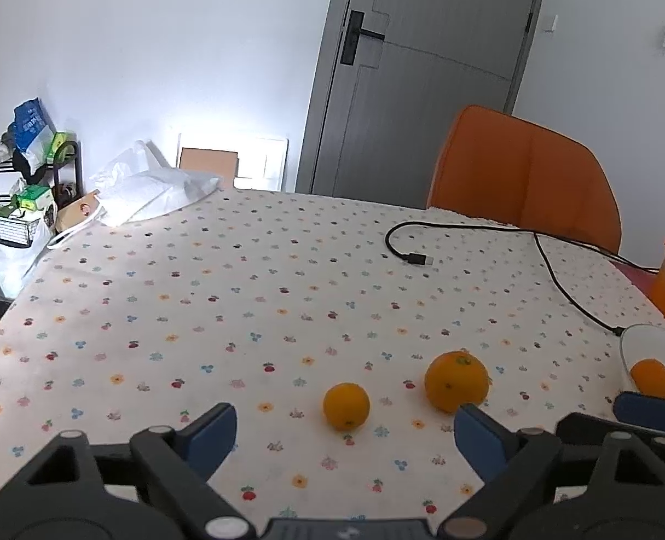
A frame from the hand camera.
1. Let me know whether the cloth @ column 188, row 286 is farther from the camera than 700 mm.
Options: Yes | No
No
2. Estimate the camera's range to the spot at column 303, row 5.
Options: 645 mm | 1353 mm
1353 mm
3. camera to the spot at column 277, row 47 distance pls
Options: 2726 mm | 1433 mm
1433 mm
4. Which one is more in the foreground, the spot at column 398, row 91 or the spot at column 639, row 465?
Options: the spot at column 639, row 465 | the spot at column 398, row 91
the spot at column 639, row 465
5. Estimate the camera's range to the spot at column 201, row 199.
Options: 241 mm | 445 mm | 821 mm | 130 mm
445 mm
6. What's the camera depth reading for the spot at column 33, row 114?
Options: 1250 mm | 1927 mm | 526 mm | 811 mm
1250 mm
